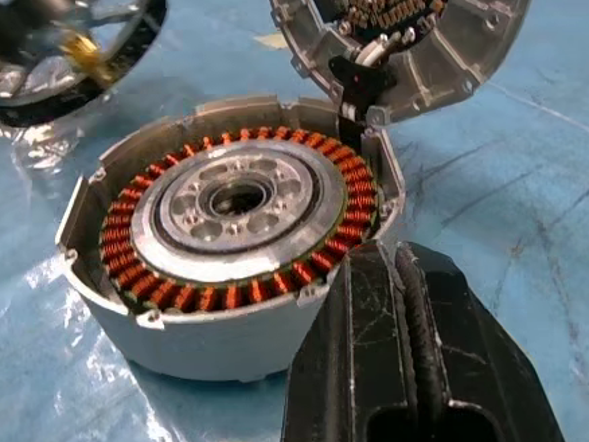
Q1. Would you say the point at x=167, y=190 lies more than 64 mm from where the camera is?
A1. yes

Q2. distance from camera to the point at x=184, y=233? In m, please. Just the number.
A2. 0.142

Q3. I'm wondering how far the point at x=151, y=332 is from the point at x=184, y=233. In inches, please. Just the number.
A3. 1.3

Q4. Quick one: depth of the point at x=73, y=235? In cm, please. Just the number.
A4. 14.4

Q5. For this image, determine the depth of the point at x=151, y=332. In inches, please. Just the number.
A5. 4.7

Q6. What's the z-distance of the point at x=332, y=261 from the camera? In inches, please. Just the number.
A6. 5.1

